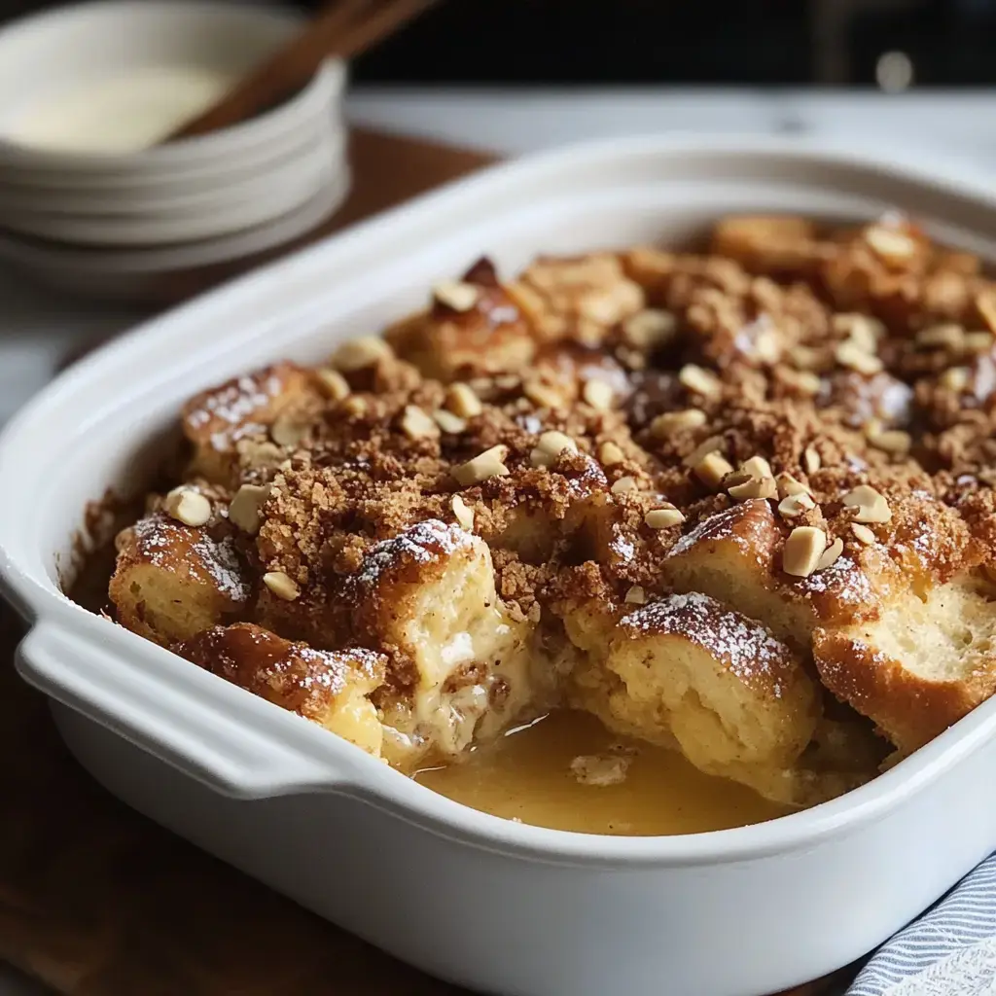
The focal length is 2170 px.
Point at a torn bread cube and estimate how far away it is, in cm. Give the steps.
Position in the image: (442, 639)
Opposite edges: (413, 526), (467, 745)
Apparent span = √((467 − 413)² + (745 − 526)²) = 226 px
Actual span ≈ 5.1 cm
Depth = focal length × actual span / apparent span = 2170 × 5.1 / 226 = 49.0 cm
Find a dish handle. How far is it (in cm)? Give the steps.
Position in the image: (187, 719)
Opposite edges: (18, 651), (369, 782)
Apparent span = √((369 − 18)² + (782 − 651)²) = 375 px
Actual span ≈ 7.6 cm
Depth = focal length × actual span / apparent span = 2170 × 7.6 / 375 = 44.0 cm
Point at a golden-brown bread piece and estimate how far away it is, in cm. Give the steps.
Position in the image: (761, 579)
Opposite edges: (675, 543), (874, 611)
Apparent span = √((874 − 675)² + (611 − 543)²) = 210 px
Actual span ≈ 4.7 cm
Depth = focal length × actual span / apparent span = 2170 × 4.7 / 210 = 48.6 cm
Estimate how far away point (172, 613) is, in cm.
50.9
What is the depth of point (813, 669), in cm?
48.7
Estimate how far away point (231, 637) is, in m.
0.477
